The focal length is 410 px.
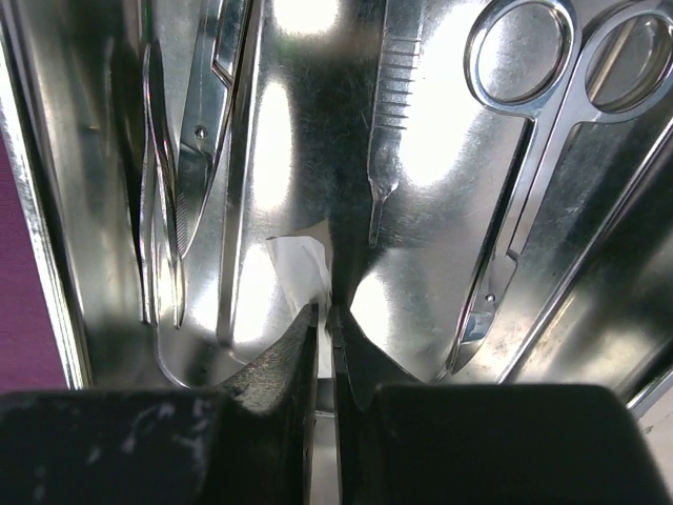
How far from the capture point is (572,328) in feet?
0.479

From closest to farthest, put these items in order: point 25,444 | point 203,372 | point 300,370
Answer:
1. point 25,444
2. point 300,370
3. point 203,372

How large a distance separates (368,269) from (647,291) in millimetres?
83

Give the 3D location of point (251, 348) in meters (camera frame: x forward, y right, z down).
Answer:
(0.167, -0.034, 0.038)

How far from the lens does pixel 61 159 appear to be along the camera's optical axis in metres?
0.086

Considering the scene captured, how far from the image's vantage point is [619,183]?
0.122 metres

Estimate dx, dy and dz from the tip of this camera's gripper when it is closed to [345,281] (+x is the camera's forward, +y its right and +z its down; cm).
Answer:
(-0.4, 0.7, -1.1)

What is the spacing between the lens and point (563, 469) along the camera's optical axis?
0.099 feet

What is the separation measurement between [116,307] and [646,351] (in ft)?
0.512

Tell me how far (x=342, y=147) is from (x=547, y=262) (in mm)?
80

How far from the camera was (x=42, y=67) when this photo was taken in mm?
75

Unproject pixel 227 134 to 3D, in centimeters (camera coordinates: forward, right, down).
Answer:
(11.7, -3.1, -3.5)

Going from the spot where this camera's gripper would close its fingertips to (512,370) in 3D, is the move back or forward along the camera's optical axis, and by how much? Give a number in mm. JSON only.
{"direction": "forward", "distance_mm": 20}

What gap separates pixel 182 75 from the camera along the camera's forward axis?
0.109 meters

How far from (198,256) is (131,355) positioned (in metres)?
0.046

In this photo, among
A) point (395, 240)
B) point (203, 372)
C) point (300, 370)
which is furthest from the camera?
point (203, 372)

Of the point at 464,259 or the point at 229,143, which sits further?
the point at 464,259

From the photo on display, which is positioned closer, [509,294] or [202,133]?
[202,133]

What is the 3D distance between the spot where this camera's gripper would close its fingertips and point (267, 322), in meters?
0.025

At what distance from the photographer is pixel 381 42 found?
103mm

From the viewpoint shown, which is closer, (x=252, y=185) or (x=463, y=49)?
(x=463, y=49)

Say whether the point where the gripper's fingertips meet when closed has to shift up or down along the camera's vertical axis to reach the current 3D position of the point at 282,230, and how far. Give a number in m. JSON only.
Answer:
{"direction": "up", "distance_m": 0.028}

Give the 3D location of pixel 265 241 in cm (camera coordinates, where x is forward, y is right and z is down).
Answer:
(13.7, -2.4, -0.5)

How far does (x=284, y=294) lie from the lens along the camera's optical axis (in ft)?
0.492

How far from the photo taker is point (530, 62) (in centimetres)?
10.4

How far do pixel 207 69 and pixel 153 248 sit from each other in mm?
61
